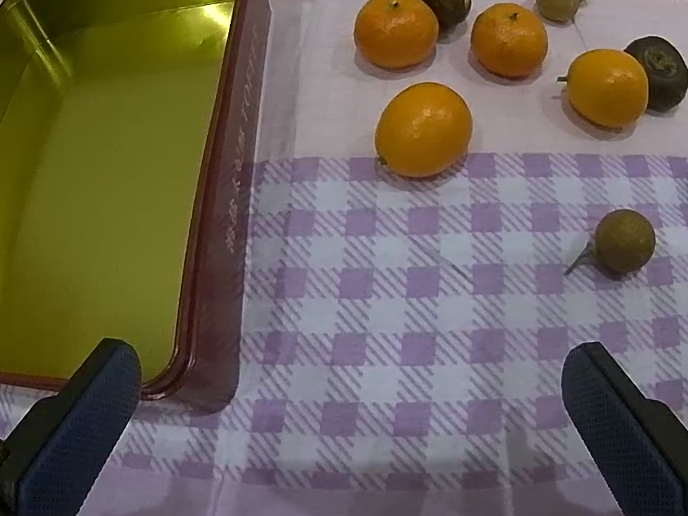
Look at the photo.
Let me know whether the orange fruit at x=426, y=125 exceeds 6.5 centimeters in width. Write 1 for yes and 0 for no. 0
